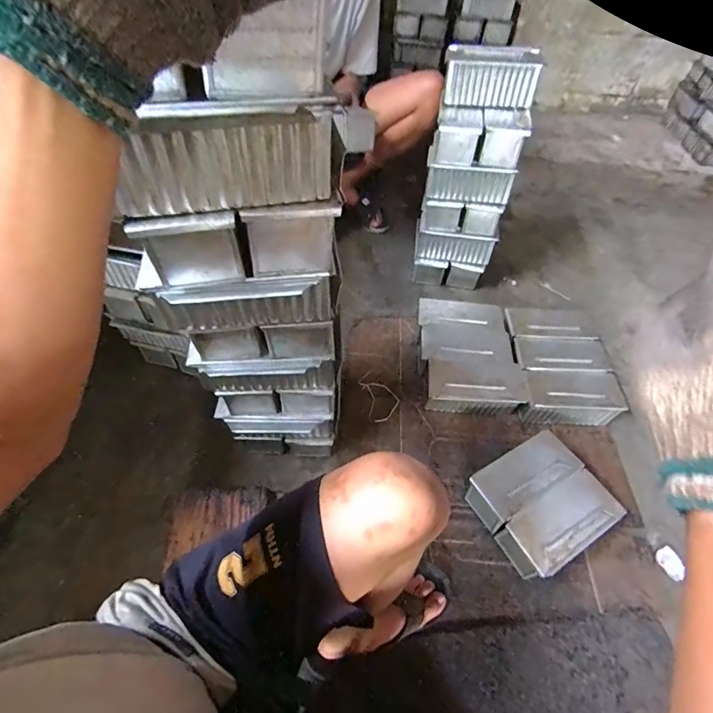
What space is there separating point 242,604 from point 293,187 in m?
0.422

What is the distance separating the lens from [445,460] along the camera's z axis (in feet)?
2.766

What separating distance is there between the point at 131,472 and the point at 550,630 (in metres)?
0.818

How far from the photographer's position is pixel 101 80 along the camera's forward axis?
0.160 metres

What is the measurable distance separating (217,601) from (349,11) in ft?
4.370

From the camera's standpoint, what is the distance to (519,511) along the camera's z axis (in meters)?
0.696

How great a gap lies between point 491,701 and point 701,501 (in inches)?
22.95

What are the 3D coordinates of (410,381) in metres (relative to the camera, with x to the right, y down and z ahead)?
(0.129, 0.061, 0.967)

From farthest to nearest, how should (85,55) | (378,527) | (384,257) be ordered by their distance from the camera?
(384,257)
(378,527)
(85,55)

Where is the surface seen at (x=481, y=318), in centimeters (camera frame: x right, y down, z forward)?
(31.0, -9.5, 100.2)

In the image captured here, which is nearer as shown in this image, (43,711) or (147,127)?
(43,711)

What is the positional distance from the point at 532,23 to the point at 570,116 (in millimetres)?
485

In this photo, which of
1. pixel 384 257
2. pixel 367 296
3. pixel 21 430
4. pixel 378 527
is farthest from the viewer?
pixel 384 257

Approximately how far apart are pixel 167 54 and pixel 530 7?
224.8 cm

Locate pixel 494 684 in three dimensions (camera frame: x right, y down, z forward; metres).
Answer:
(0.212, 0.504, 0.621)

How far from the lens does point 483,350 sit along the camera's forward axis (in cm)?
92.6

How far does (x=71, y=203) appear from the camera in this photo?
0.183 metres

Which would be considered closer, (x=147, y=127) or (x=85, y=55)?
(x=85, y=55)

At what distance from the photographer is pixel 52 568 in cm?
69.9

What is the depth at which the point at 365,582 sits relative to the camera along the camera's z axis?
392 mm

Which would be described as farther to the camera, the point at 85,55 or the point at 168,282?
the point at 168,282

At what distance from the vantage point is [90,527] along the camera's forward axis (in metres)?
0.750

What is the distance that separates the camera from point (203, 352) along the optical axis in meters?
0.557
